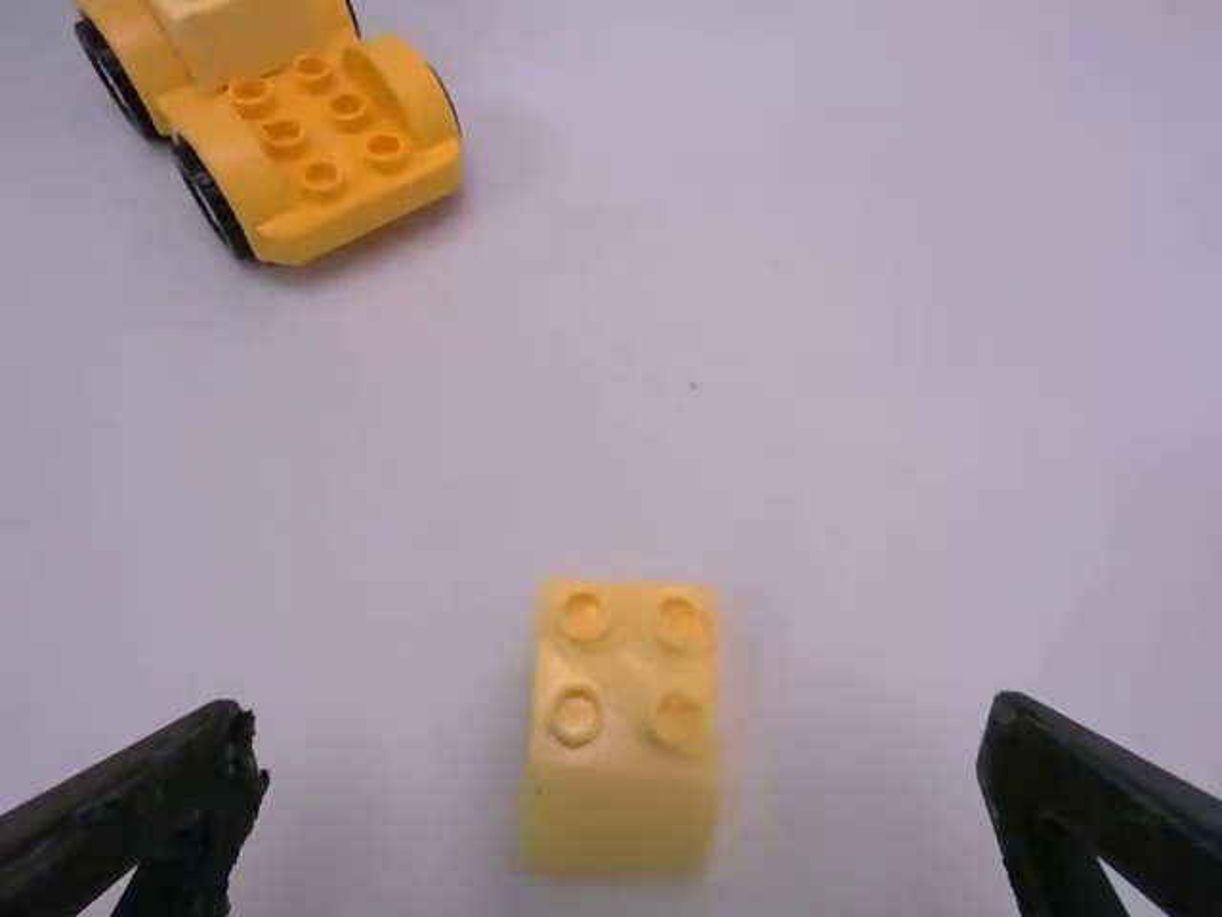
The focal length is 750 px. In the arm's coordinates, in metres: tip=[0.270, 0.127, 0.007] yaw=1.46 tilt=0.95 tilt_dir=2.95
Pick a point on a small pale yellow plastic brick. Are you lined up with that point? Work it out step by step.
Small pale yellow plastic brick: at (627, 725)
Where the gripper would land if lowered vertically: (599, 766)
Offset right in the image ≈ 0.004 m
Offset up in the image ≈ 0.006 m
Image right, in the arm's axes = (cos(yaw), sin(yaw)) = (cos(1.46), sin(1.46)) = (0.111, 0.994)
Image up, in the arm's axes = (-sin(yaw), cos(yaw)) = (-0.994, 0.111)
Move = offset right × image right + offset up × image up = 0.004 × (0.111, 0.994) + 0.006 × (-0.994, 0.111) = (-0.006, 0.005) m
New position = tip + move = (0.270, 0.127) + (-0.006, 0.005) = (0.264, 0.132) m
Distance to move = √((-0.006)² + 0.005²) = 0.008 m
Lined up (within 0.02 m)? 0.008 < 0.02, so yes
